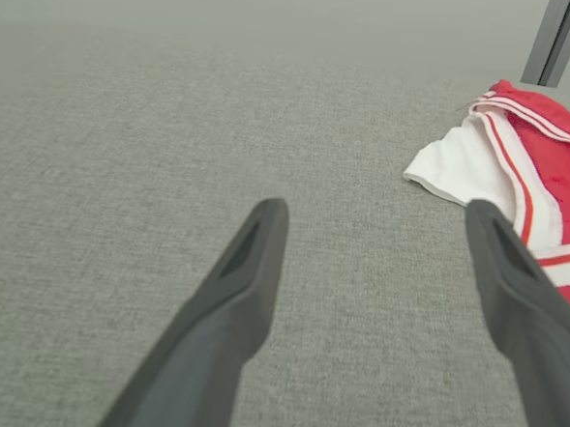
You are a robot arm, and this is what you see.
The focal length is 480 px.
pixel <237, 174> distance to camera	26 centimetres.
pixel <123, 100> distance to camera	32 centimetres.
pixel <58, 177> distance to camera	26 centimetres.
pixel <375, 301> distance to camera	20 centimetres.
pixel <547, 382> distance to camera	6 centimetres.
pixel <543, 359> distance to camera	7 centimetres.
